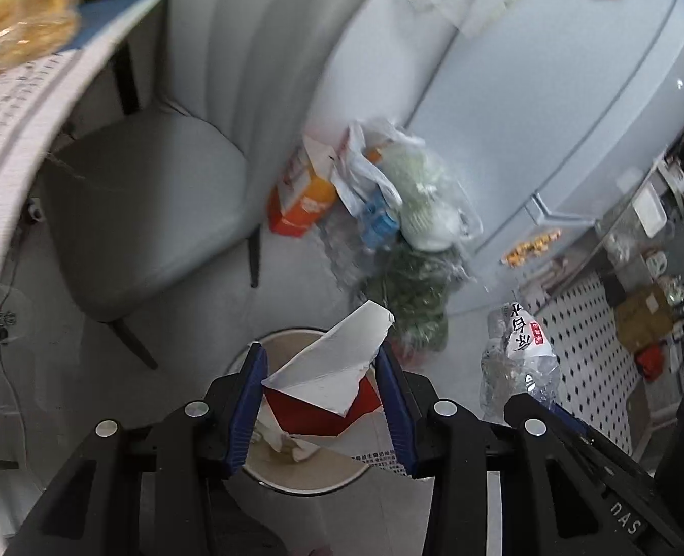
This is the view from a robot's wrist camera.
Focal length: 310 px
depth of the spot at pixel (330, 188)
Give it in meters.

0.847 meters

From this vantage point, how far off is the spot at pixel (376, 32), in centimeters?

62.9 centimeters

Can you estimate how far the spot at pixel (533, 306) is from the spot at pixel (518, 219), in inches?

33.3 inches

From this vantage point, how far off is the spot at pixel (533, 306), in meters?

1.263 meters

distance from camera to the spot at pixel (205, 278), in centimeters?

85.6 centimeters

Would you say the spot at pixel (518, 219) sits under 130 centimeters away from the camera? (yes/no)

Yes

